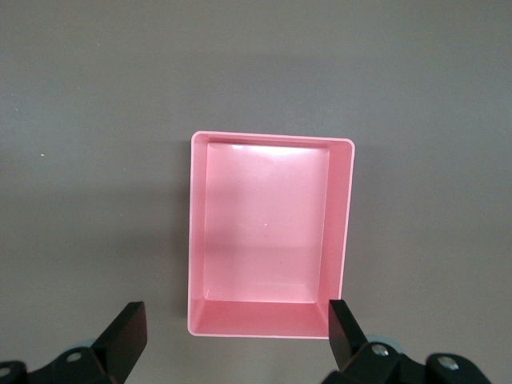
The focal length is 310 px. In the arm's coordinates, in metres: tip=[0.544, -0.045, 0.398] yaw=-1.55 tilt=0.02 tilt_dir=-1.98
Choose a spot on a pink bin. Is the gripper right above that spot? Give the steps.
Pink bin: at (270, 320)
Spot straight below the gripper: (246, 199)
Offset right in the image: about 0.039 m
Offset up in the image: about -0.205 m
Image right, in the arm's axes = (cos(yaw), sin(yaw)) = (cos(-1.55), sin(-1.55)) = (0.021, -1.000)
Image up, in the arm's axes = (-sin(yaw), cos(yaw)) = (1.000, 0.021)
Move = offset right * image right + offset up * image up = 0.039 * (0.021, -1.000) + (-0.205) * (1.000, 0.021) = (-0.204, -0.043) m
New position = tip + move = (0.544, -0.045) + (-0.204, -0.043) = (0.340, -0.088) m
Length of the move = sqrt((-0.204)^2 + (-0.043)^2) = 0.208 m
Lined up (within 0.02 m)? 0.208 >= 0.02, so no
